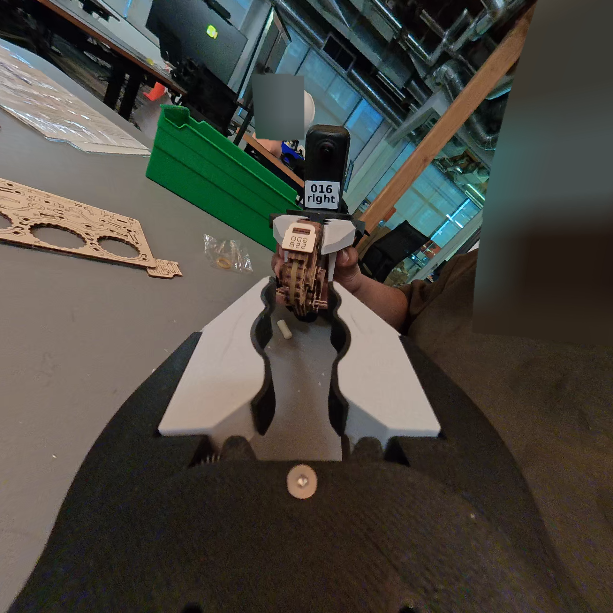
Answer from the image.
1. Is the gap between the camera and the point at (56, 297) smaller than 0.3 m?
yes
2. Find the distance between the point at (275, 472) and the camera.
approximately 0.05 m
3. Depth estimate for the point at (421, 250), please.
approximately 4.83 m
